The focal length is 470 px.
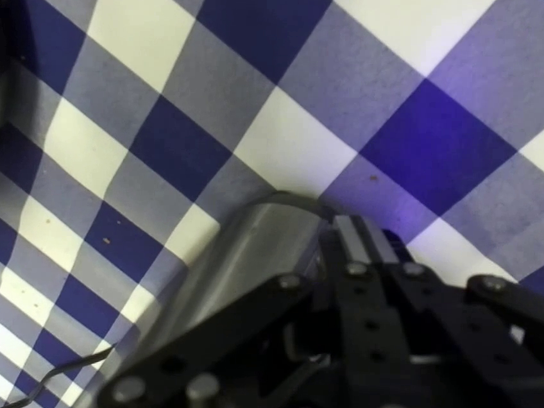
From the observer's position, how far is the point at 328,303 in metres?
0.12

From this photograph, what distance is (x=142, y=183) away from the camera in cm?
25.5

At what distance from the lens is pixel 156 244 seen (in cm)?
27.6

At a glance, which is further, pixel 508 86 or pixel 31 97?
pixel 31 97

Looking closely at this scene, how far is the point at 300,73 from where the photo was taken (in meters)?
0.19

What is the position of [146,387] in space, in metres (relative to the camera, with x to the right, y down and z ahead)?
(-0.022, 0.033, 0.085)

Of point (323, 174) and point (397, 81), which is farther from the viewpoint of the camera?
point (323, 174)

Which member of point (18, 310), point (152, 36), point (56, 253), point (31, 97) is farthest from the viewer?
point (18, 310)

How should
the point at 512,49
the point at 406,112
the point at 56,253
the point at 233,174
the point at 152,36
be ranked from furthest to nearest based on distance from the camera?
the point at 56,253 > the point at 233,174 > the point at 152,36 > the point at 406,112 > the point at 512,49

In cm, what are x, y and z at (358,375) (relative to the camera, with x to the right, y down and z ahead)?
(1.5, 3.0, 8.4)

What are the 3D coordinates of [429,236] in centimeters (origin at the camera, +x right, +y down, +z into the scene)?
(7.0, 1.4, 21.0)

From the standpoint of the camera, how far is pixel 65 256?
1.029 feet

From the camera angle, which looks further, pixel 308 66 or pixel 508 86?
pixel 308 66

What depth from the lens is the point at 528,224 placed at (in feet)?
0.63

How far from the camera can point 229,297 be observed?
0.599 feet

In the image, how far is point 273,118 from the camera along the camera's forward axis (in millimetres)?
207

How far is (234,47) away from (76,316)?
0.806 feet

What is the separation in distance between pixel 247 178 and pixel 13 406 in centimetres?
37.4

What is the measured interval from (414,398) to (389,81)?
0.13 metres

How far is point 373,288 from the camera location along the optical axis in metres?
0.12

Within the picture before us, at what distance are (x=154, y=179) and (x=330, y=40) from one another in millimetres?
121

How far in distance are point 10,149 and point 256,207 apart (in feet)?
0.55

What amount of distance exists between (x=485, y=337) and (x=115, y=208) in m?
0.22
